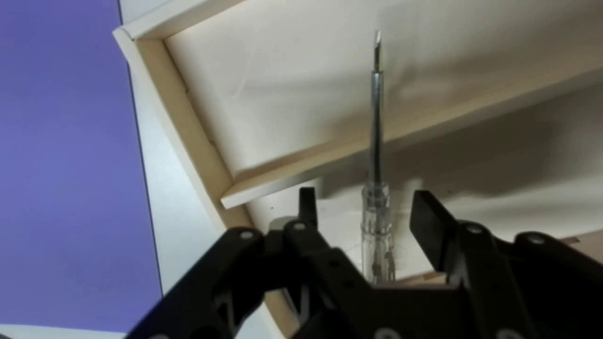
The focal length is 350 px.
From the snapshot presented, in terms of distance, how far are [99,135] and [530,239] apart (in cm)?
20.6

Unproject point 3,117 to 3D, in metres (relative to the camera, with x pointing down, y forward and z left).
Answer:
(-0.030, 0.190, 0.165)

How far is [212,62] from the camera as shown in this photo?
168 mm

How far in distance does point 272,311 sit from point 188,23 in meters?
0.152

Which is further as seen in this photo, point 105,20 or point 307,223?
point 105,20

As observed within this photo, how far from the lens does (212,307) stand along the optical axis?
0.085 metres

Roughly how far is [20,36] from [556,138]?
26.8cm

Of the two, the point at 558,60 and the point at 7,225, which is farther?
the point at 7,225

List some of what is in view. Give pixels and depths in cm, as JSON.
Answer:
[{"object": "screwdriver", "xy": [376, 157], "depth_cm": 14.8}, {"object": "thin metal shaft", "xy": [377, 113], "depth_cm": 13.7}]

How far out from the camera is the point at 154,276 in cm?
21.7

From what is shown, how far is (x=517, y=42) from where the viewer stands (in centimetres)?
15.4

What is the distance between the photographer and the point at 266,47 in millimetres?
163

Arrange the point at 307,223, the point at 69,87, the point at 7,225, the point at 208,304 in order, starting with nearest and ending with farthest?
the point at 208,304, the point at 307,223, the point at 69,87, the point at 7,225

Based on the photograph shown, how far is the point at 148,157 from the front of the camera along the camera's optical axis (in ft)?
0.625

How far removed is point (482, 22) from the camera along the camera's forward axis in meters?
0.152

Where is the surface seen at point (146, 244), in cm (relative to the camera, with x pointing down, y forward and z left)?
(4.4, 20.9, 9.5)

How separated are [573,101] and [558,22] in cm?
3.6

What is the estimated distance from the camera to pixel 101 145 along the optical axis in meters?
0.190
